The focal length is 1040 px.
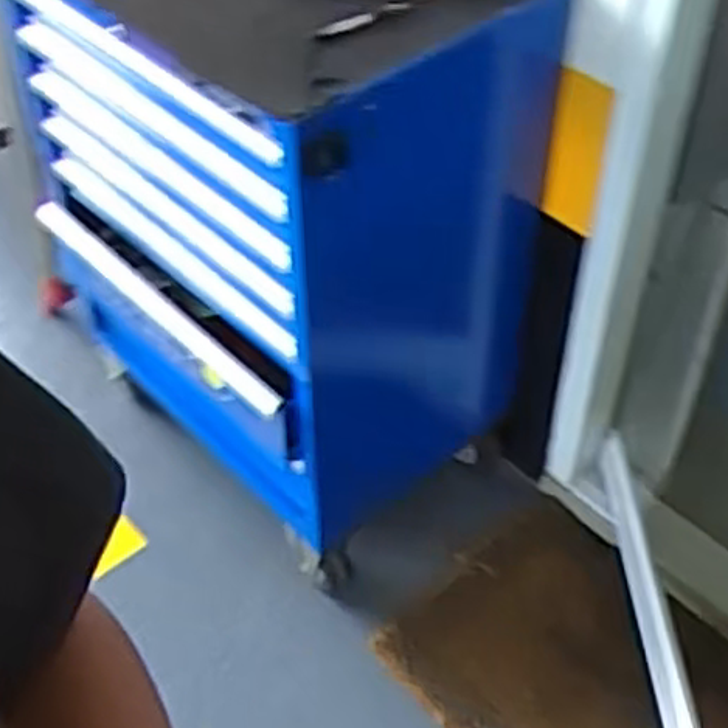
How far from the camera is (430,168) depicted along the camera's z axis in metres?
1.74

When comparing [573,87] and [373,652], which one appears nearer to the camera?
[573,87]

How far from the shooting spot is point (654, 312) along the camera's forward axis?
196.7 centimetres

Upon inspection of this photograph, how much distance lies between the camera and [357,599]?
1836 millimetres

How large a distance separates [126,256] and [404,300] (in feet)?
1.84

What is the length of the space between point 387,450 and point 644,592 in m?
0.56

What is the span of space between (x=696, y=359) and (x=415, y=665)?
0.69m

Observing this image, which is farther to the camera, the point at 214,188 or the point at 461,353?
the point at 461,353

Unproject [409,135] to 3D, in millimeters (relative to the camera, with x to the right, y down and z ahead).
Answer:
(74, -377, 1693)

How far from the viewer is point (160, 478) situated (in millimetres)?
1953

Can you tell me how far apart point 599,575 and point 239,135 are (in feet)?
3.40

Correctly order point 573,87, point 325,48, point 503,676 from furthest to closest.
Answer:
point 503,676, point 573,87, point 325,48

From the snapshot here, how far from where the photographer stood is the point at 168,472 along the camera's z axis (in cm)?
196.5

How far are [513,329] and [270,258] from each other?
68.6 cm

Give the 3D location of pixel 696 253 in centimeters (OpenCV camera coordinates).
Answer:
(61.6, -20.5, 192.0)

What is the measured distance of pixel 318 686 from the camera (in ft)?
5.69

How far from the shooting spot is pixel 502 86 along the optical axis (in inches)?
59.01

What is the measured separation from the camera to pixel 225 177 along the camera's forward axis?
4.358 feet

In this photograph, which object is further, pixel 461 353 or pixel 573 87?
pixel 461 353

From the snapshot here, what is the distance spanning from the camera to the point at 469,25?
137.7 cm

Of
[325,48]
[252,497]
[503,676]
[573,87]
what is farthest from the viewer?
[252,497]

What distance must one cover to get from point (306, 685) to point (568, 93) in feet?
3.37

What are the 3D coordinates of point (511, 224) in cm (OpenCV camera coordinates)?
(24.5, -23.2, 171.3)
